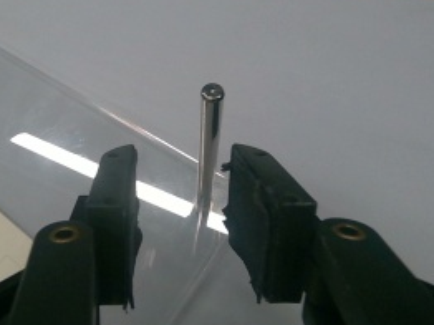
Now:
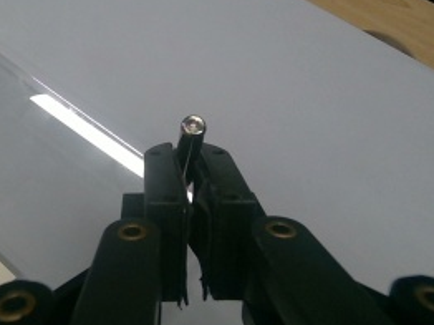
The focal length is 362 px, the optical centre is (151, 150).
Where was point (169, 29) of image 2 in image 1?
out of view
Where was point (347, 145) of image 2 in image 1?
[225, 38]
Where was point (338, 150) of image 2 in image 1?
[218, 43]
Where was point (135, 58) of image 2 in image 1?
[41, 18]
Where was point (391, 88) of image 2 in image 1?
out of view
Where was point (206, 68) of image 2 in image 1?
[101, 11]
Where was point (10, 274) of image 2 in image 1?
out of view
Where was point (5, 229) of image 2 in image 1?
out of view
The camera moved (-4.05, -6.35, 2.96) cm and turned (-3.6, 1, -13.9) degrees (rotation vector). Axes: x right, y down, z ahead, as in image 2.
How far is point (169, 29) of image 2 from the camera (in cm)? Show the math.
In image 1: out of view, so can't triangulate
Depth ≈ 20.2 cm
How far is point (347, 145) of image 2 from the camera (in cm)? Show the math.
In image 1: (225, 38)
Lens distortion: small
Without the rotation = (225, 38) rotated by (3.6, -1, 13.9) degrees = (248, 34)
Parallax in y = 34 − 145 = -111 px
Pixels from centre = 34 − 150 = -116 px
Depth = (focal length × move down − pixels from centre × move ahead) ÷ parallax = (362 × (-6.35) − (-116) × 2.96) ÷ (-111) = (-2298.7 − (-343.36)) ÷ (-111) = -1955.34 ÷ (-111) = 17.6 cm
